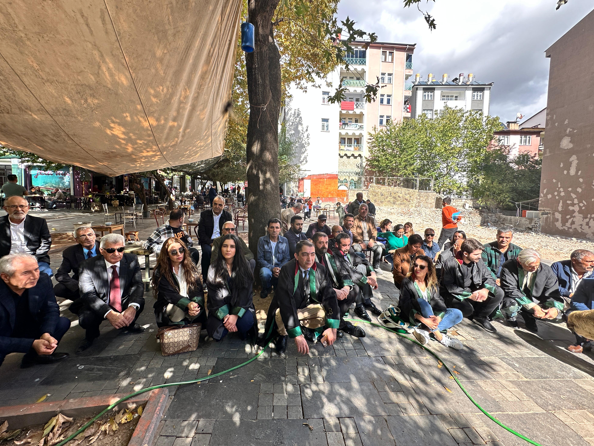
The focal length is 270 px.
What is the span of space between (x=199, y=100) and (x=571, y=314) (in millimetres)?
4527

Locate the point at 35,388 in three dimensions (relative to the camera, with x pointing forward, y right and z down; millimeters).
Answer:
(2534, -2473, 1562)

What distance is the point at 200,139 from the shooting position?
3555 mm

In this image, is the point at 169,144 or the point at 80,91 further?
the point at 169,144

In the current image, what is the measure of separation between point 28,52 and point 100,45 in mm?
413

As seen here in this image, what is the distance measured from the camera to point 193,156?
4.11 m

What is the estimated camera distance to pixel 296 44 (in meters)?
8.17

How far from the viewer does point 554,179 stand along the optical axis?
44.2 ft

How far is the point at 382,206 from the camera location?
2009cm

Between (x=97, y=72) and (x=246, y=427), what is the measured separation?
288 cm

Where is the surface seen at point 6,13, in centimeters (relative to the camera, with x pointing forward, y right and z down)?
(144, -157, -113)

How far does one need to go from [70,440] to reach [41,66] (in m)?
2.51

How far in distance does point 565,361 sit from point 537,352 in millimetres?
245

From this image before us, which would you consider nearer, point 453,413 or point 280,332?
point 453,413

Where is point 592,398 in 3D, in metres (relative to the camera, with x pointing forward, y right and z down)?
(2.59, 2.84, 1.68)

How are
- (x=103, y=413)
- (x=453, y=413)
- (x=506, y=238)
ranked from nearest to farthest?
(x=103, y=413) → (x=453, y=413) → (x=506, y=238)

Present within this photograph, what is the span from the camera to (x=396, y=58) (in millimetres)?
33314

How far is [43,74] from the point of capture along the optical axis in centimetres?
179

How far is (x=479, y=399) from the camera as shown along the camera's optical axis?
252cm

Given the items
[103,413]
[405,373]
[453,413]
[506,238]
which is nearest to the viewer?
[103,413]

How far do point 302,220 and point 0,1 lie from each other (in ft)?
14.5

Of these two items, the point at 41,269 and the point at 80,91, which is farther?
the point at 41,269

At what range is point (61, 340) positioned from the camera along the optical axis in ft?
11.0
